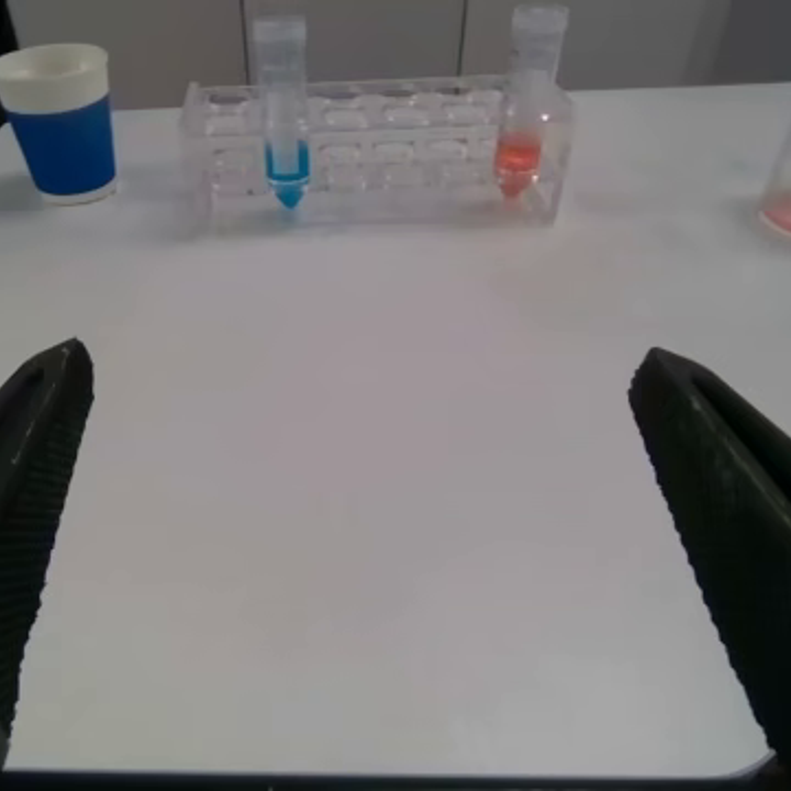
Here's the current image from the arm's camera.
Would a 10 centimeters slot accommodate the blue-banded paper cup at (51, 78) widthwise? yes
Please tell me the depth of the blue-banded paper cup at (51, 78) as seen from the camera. Roughly 44.0 centimeters.
